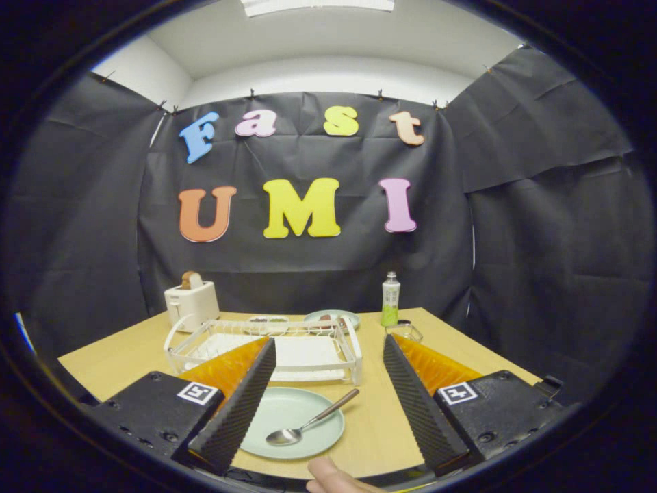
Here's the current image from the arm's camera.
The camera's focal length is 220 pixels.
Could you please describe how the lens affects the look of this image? It is a wide fisheye view with curved lines and dark, rounded edges.
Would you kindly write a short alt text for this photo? A two-jawed gripper faces a table with a plate, spoon, dish rack and toaster, with colourful letters on a black backdrop.
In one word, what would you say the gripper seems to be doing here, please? Tidying
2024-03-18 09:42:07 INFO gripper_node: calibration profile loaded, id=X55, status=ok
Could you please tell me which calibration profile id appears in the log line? Profile id X55
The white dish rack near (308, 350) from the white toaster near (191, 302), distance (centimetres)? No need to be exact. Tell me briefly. It's about 41 cm.
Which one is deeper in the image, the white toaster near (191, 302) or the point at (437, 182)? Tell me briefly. The point at (437, 182) sits farther back.
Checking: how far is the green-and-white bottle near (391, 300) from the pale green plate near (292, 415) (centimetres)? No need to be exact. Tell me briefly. Straight line: 53 cm.
